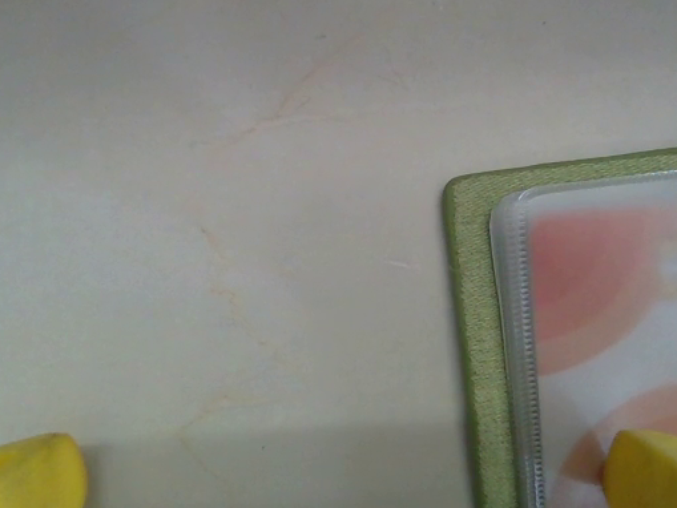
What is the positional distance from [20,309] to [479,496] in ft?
0.317

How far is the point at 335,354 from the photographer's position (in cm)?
10.1

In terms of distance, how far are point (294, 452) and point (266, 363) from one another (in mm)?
18

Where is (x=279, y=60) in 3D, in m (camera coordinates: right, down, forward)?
(-0.011, -0.037, 0.100)

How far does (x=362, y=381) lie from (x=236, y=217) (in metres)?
0.040

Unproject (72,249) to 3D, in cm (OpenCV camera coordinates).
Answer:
(-5.1, -0.1, 10.0)

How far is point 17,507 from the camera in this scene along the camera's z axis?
0.250ft

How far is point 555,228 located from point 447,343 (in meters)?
0.030

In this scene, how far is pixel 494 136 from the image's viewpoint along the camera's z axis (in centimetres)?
10.0

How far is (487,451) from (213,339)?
0.057 m

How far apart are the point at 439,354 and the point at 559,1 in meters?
0.071

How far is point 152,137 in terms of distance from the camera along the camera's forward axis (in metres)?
0.099

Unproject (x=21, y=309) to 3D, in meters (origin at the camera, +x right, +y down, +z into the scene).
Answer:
(-0.061, 0.011, 0.100)

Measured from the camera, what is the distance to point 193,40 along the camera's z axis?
9.9 centimetres

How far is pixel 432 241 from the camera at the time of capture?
0.101 meters

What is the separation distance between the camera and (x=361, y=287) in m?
0.101

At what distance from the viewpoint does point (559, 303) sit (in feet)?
0.316

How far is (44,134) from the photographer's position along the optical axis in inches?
3.90
